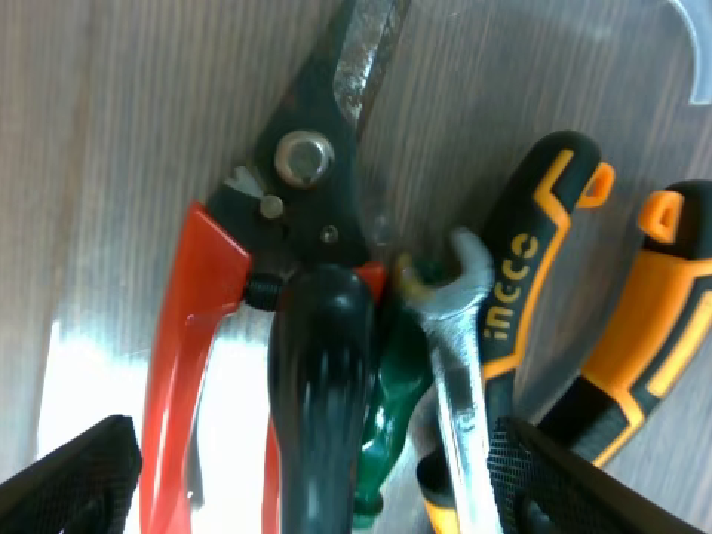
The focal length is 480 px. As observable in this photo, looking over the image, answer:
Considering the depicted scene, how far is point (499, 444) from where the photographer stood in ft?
0.313

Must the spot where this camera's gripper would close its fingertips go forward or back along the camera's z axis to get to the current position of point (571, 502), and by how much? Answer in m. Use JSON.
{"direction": "back", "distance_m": 0.025}

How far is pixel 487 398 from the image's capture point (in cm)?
11.5

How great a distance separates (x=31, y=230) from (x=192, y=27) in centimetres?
6.9

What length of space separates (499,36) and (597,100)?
0.100ft

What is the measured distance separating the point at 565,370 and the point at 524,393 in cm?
1.3

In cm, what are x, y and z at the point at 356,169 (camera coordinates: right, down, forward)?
(0.0, -2.3, 11.5)

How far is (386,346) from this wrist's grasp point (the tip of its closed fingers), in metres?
0.028

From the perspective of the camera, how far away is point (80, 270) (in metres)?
0.128

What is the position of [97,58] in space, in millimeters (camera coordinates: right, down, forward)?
(-66, -53, 117)

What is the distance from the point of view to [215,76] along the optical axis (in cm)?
12.0

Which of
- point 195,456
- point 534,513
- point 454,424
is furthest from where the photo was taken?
point 195,456

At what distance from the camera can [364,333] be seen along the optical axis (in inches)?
4.02

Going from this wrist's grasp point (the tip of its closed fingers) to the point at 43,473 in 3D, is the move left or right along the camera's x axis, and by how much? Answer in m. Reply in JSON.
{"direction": "left", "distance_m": 0.036}

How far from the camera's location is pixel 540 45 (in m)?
0.125

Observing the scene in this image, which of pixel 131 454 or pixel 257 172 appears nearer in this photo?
pixel 131 454

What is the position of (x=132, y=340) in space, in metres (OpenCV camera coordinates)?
(-0.064, 0.021, 0.132)

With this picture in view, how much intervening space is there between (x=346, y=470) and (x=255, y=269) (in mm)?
50

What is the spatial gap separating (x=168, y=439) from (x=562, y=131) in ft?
0.427

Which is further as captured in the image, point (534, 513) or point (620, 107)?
point (620, 107)

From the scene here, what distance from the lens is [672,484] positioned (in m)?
0.152

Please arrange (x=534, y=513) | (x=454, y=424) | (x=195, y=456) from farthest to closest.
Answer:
1. (x=195, y=456)
2. (x=454, y=424)
3. (x=534, y=513)

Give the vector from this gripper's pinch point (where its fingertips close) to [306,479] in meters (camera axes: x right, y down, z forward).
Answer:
(-0.002, 0.010, 0.005)

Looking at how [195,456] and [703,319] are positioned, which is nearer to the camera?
[703,319]

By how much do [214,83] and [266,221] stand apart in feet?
0.129

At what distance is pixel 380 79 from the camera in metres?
0.121

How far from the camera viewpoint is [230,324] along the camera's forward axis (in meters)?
0.132
